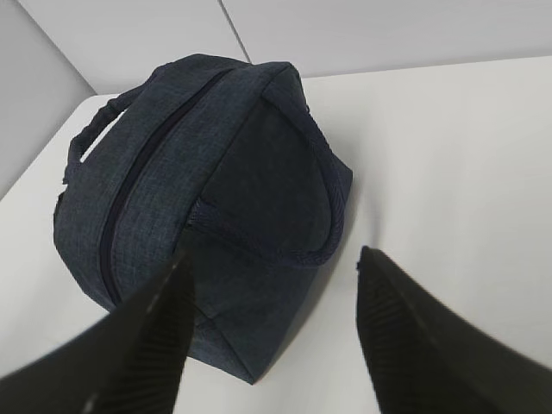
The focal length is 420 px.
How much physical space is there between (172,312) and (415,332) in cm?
5.3

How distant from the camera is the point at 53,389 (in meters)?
0.06

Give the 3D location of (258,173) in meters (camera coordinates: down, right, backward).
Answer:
(-0.012, -0.014, -0.296)

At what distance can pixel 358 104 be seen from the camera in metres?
0.53

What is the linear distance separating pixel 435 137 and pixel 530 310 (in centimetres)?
19.8

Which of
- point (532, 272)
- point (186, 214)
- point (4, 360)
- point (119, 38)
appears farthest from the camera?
point (119, 38)

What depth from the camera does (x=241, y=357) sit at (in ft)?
1.08

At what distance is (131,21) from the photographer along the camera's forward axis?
0.68 m

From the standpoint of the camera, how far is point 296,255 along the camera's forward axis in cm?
28.9

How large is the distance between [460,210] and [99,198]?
0.995ft

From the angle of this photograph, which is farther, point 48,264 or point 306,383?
point 48,264

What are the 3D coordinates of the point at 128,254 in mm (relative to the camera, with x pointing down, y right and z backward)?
(39, -94, -267)

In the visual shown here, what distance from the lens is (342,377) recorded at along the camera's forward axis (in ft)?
1.11

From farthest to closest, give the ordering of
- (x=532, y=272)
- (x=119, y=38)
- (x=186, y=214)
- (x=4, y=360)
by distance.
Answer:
(x=119, y=38), (x=4, y=360), (x=532, y=272), (x=186, y=214)

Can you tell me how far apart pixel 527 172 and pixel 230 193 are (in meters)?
0.28

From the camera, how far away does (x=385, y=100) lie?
514mm

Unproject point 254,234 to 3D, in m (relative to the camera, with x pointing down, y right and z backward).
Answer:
(0.029, -0.016, -0.285)

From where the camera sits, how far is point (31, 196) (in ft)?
2.26

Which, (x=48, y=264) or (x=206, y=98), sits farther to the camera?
(x=48, y=264)

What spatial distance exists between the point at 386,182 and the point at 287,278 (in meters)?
0.17

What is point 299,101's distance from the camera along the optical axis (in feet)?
1.08

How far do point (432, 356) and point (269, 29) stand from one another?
0.57m

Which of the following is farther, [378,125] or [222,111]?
[378,125]
